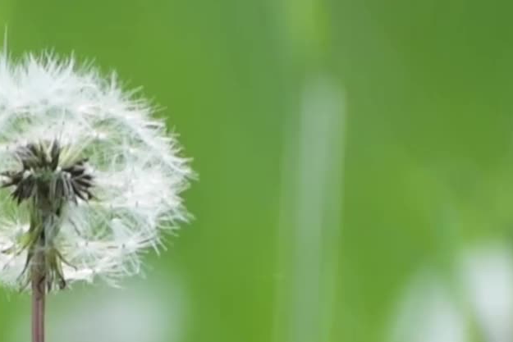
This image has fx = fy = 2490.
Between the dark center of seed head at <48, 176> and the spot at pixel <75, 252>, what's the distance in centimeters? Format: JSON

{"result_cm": 1.6}

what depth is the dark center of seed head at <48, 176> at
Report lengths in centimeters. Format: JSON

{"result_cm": 37.5}

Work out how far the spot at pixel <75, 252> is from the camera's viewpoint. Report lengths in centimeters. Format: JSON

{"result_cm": 36.5}

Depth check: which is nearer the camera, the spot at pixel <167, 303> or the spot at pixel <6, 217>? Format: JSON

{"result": "spot at pixel <6, 217>"}

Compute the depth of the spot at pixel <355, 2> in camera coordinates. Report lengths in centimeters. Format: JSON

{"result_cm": 76.4}

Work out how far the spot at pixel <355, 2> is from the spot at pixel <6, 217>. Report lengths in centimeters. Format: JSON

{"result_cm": 40.4}

